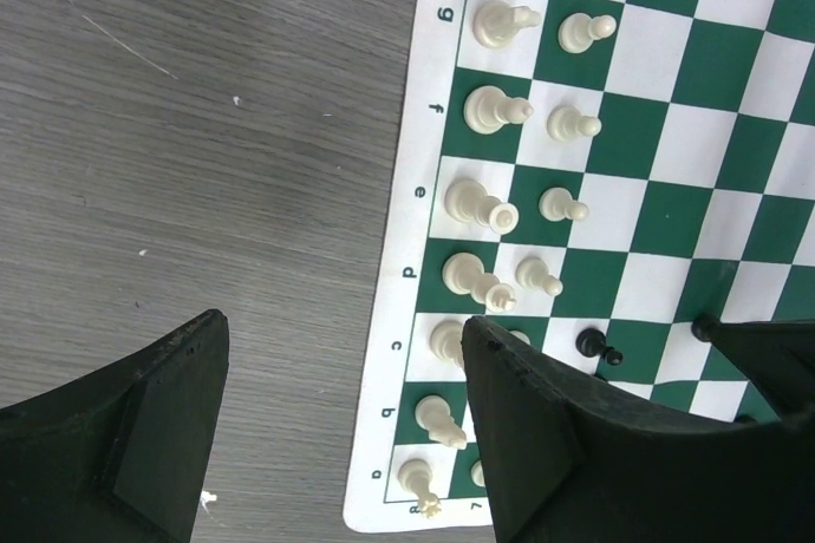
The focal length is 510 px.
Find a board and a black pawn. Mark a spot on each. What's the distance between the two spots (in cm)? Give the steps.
Board: pixel (711, 171), depth ≈ 25.6 cm
Black pawn: pixel (589, 342), depth ≈ 26.7 cm
Difference across the image ≈ 10.5 cm
Depth difference = 26.7 − 25.6 = 1.1 cm
Total distance = √(difference across the image² + depth difference²) = √(10.5² + 1.1²) = 10.6 cm
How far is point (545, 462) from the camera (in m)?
0.086
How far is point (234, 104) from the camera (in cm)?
20.1
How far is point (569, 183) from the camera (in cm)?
24.2
